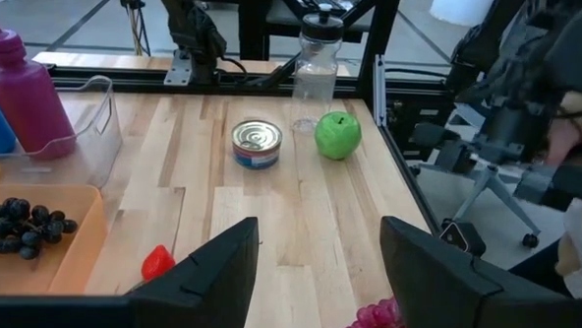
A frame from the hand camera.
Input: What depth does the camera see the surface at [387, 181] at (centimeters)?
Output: 54.0 cm.
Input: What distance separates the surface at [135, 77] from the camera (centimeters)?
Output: 70.6 cm.
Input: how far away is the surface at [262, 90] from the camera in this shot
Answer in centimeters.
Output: 70.9 cm.
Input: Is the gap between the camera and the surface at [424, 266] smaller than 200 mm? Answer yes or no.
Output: Yes.
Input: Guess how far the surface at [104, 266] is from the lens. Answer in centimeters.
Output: 38.1 cm.
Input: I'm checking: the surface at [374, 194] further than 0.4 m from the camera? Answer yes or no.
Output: Yes.
